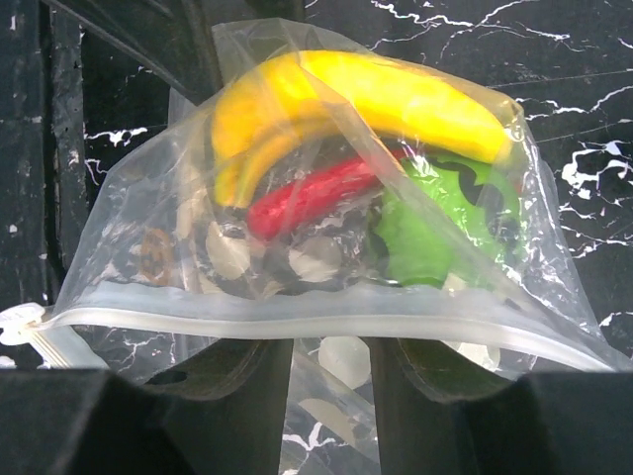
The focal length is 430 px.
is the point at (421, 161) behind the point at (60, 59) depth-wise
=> no
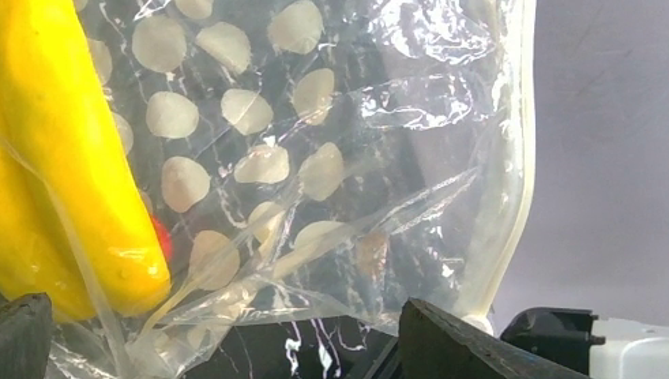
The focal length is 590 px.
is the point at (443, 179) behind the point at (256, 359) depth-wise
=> no
